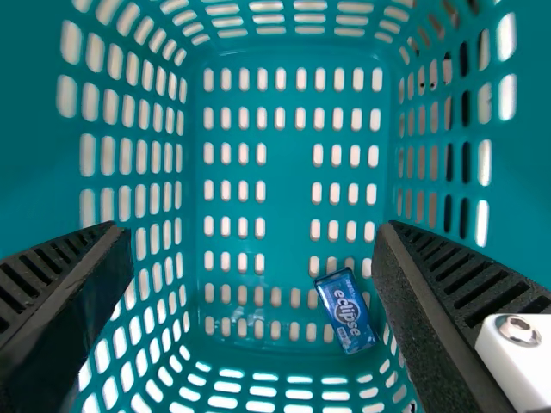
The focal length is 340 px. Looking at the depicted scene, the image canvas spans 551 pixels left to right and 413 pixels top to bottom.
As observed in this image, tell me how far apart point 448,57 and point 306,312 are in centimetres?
26.3

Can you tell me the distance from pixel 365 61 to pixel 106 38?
0.22 metres

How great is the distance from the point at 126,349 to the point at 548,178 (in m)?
0.28

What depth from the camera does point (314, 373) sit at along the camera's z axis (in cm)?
33.4

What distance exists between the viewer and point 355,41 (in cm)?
30.3

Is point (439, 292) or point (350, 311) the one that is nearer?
point (439, 292)

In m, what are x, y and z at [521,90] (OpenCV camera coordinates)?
(0.114, -0.051, 0.155)

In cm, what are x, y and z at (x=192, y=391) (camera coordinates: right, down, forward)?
(-7.6, 17.5, 30.5)

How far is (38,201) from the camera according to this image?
0.568 feet

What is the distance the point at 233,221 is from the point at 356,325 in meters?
0.16

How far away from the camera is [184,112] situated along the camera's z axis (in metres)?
0.32

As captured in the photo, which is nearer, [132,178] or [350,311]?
[132,178]

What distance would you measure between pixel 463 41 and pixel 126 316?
29.2 cm

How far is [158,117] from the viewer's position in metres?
0.28

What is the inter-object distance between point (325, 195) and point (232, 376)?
0.20 m

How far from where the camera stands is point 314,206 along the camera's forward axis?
0.34m

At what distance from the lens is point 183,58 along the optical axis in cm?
30.5

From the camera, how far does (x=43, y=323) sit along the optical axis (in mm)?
71

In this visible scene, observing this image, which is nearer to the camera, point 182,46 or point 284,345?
point 182,46

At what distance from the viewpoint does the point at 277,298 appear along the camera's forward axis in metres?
0.35

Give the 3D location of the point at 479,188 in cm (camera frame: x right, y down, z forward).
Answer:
(11.4, -0.7, 18.5)

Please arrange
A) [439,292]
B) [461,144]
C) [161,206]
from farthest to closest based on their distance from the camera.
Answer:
[161,206]
[461,144]
[439,292]

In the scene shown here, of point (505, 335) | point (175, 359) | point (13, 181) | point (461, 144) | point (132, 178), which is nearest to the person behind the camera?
point (505, 335)
